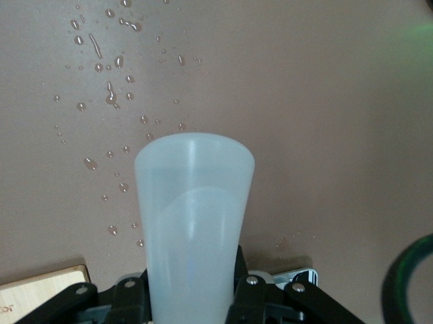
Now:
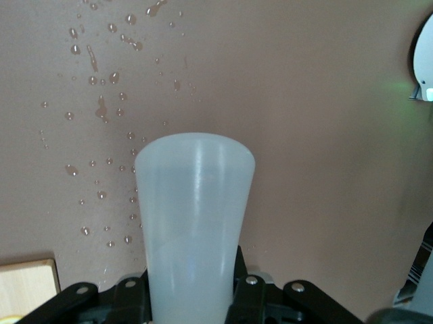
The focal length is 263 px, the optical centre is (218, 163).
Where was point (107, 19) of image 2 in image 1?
[104, 6]
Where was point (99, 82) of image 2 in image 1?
[105, 68]
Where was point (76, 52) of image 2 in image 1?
[79, 42]
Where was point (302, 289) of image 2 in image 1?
on the gripper
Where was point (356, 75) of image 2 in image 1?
[370, 22]
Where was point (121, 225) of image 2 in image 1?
hidden
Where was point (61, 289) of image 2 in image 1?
hidden
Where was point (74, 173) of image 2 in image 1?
[94, 167]
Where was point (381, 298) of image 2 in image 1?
out of view
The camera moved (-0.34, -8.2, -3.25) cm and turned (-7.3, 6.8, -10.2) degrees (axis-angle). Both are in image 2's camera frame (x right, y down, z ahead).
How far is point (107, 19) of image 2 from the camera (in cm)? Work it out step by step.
Same point in image 1: (104, 6)
Lens distortion: small
Without the rotation = (104, 6) rotated by (7.3, -6.8, 10.2) degrees = (90, -79)
Disparity in y = -79 - 19 = -98 px
Pixels from centre = -79 - 163 = -242 px
Depth = (focal length · move down - pixels from centre · move ahead) / disparity = (263 · (-8.2) - (-242) · (-3.25)) / (-98) = (-2156.6 - 786.5) / (-98) = -2943.1 / (-98) = 30.0 cm
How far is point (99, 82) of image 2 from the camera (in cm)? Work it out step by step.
Same point in image 1: (105, 68)
Lens distortion: small
Without the rotation = (105, 68) rotated by (7.3, -6.8, 10.2) degrees = (82, -3)
Disparity in y = -3 - 82 = -85 px
Pixels from centre = -3 - 163 = -166 px
Depth = (focal length · move down - pixels from centre · move ahead) / disparity = (263 · (-8.2) - (-166) · (-3.25)) / (-85) = (-2156.6 - 539.5) / (-85) = -2696.1 / (-85) = 31.7 cm
